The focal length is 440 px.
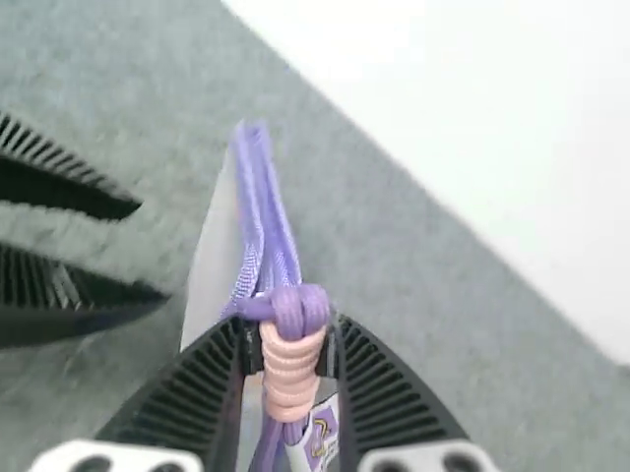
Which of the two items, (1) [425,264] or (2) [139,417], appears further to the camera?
(1) [425,264]

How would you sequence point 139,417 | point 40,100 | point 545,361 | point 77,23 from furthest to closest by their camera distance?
point 545,361 → point 77,23 → point 40,100 → point 139,417

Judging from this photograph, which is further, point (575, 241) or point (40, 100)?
point (575, 241)

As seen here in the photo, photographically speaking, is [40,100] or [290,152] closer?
[40,100]

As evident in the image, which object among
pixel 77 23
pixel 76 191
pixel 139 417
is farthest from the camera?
pixel 77 23

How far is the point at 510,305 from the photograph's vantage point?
52.6 centimetres

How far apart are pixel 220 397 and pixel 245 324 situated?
0.93 inches

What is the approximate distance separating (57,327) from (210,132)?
33.3 cm

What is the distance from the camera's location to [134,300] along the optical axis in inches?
5.76

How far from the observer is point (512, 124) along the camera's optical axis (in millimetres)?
468

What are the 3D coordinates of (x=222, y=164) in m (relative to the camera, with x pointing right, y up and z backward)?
(-0.096, 0.068, -0.417)

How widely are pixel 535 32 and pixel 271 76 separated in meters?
0.276

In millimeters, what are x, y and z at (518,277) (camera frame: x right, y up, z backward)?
(243, -52, -559)

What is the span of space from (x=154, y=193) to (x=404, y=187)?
0.291 meters

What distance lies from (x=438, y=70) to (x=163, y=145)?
0.289 meters

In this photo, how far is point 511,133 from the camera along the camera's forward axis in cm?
47.4

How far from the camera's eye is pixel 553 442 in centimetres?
45.1

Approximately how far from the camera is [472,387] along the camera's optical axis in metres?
0.436

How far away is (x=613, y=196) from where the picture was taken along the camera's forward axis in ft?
1.533

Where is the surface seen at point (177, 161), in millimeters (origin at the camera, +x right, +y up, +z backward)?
(-130, 67, -394)

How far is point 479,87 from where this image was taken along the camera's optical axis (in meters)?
0.460

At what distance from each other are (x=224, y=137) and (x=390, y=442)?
0.396 metres

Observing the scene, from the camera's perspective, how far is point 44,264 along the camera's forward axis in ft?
0.428
